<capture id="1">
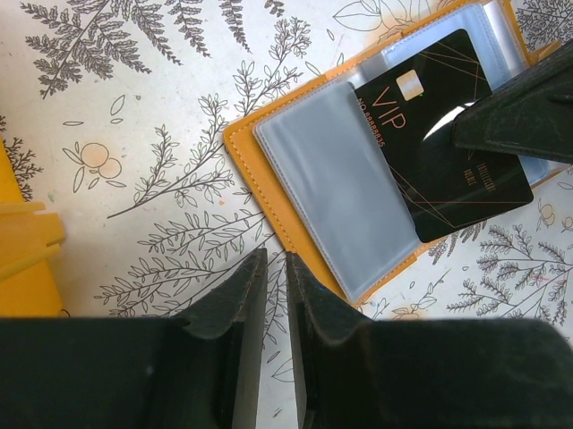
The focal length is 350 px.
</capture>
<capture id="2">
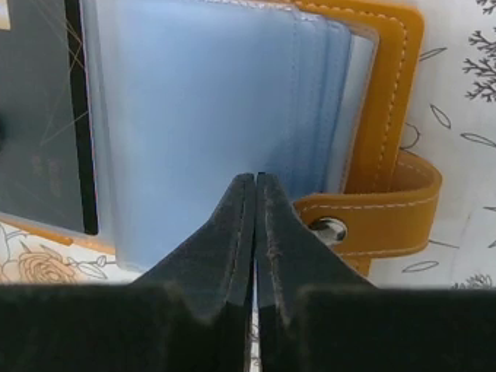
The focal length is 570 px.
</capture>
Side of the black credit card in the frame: left.
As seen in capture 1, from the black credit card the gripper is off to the left.
